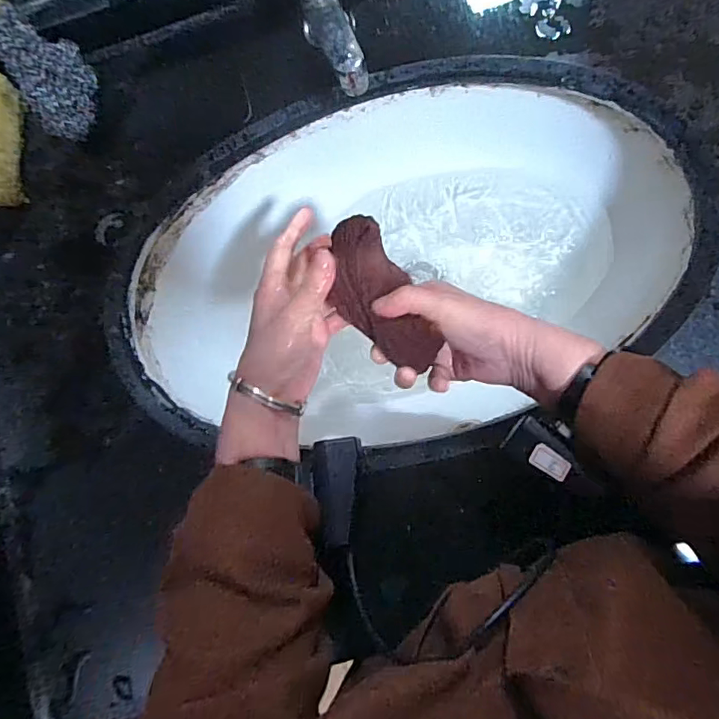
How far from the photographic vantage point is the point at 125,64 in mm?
439

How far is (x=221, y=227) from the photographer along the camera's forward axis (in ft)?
1.682

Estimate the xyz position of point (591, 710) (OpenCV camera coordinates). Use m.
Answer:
(0.073, 0.106, 0.167)

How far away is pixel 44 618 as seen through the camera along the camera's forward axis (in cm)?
48.2

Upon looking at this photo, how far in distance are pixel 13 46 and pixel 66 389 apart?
0.301m

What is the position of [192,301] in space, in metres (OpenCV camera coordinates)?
(-0.170, -0.066, 0.534)

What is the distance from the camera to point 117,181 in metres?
0.465

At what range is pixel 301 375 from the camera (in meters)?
0.376

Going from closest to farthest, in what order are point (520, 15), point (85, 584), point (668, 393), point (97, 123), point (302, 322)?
point (668, 393) < point (302, 322) < point (520, 15) < point (97, 123) < point (85, 584)

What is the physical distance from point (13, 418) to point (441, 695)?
1.406 ft

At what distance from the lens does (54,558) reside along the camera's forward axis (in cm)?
49.0

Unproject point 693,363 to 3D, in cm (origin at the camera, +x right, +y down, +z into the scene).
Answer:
(26.3, 0.1, 37.8)

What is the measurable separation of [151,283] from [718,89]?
53.3 cm

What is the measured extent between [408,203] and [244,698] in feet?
1.485

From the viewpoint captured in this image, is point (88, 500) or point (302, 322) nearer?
point (302, 322)

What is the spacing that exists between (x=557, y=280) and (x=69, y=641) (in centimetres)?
56.3

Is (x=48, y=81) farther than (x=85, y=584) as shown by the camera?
No

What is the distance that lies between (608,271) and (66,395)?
0.542 m

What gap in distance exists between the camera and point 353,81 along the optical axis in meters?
0.348

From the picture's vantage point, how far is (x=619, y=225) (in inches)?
18.82

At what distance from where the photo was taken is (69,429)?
507mm

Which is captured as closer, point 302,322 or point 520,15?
point 302,322

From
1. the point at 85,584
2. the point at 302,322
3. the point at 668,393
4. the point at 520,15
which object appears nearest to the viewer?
the point at 668,393
